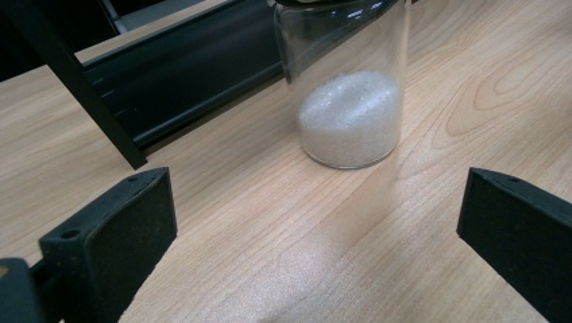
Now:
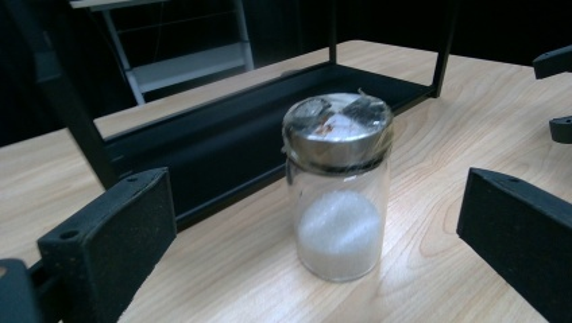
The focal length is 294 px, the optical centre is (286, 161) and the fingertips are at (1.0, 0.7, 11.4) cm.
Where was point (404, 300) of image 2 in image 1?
[430, 180]
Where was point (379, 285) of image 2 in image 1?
[400, 168]
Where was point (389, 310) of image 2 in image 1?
[412, 191]
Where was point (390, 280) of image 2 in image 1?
[413, 162]
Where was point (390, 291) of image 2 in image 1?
[413, 172]
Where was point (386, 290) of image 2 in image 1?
[408, 171]
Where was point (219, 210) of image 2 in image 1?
[212, 116]
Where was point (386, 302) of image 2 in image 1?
[408, 183]
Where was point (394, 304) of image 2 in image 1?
[418, 185]
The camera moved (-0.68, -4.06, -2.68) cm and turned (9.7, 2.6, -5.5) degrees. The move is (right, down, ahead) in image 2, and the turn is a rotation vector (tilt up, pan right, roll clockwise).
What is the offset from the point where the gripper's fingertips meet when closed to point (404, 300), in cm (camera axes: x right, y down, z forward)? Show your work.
Match in image 1: (430, 180)
Lens distortion: small
Without the rotation = (430, 180) rotated by (-9.7, -2.6, 5.5) degrees = (413, 243)
Shift in y = 243 - 300 = -57 px
Pixels from centre = 243 - 161 = 82 px
Depth = (focal length * move down - pixels from centre * move ahead) / shift = (294 * (-4.06) - 82 * (-2.68)) / (-57) = (-1193.64 - (-219.76)) / (-57) = -973.88 / (-57) = 17.1 cm
Right of the camera = (x - centre x) * depth / focal length = (404 - 286) * 17.1 / 294 = 6.9 cm
Down from the camera = (y - centre y) * depth / focal length = (300 - 161) * 17.1 / 294 = 8.1 cm
Offset = (right, down, depth) - fingertips = (6.9, 8.1, 17.1) - (1.0, 0.7, 11.4) = (5.9, 7.4, 5.7) cm
Between the fingers? no
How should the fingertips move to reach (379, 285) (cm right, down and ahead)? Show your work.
Match in image 1: (400, 168)
Lens distortion: small
Without the rotation = (400, 168) rotated by (-9.7, -2.6, 5.5) degrees = (384, 228)
Shift in y = 228 - 285 = -57 px
Pixels from centre = 228 - 161 = 67 px
Depth = (focal length * move down - pixels from centre * move ahead) / shift = (294 * (-4.06) - 67 * (-2.68)) / (-57) = (-1193.64 - (-179.56)) / (-57) = -1014.08 / (-57) = 17.8 cm
Right of the camera = (x - centre x) * depth / focal length = (379 - 286) * 17.8 / 294 = 5.6 cm
Down from the camera = (y - centre y) * depth / focal length = (285 - 161) * 17.8 / 294 = 7.5 cm
Offset = (right, down, depth) - fingertips = (5.6, 7.5, 17.8) - (1.0, 0.7, 11.4) = (4.6, 6.8, 6.4) cm
Between the fingers? no
